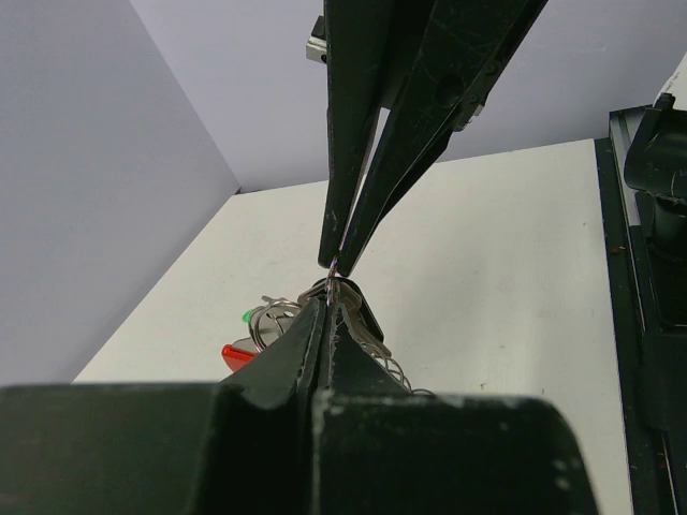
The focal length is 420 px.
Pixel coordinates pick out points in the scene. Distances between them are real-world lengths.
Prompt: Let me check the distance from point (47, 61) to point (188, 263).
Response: 15 inches

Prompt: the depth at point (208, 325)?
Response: 24 inches

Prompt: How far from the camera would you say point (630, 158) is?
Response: 14 inches

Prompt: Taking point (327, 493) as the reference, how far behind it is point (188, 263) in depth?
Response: 29 inches

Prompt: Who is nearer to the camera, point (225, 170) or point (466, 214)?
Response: point (466, 214)

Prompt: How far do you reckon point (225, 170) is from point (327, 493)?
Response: 39 inches

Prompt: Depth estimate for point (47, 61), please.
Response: 25 inches

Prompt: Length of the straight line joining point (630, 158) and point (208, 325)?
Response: 21 inches

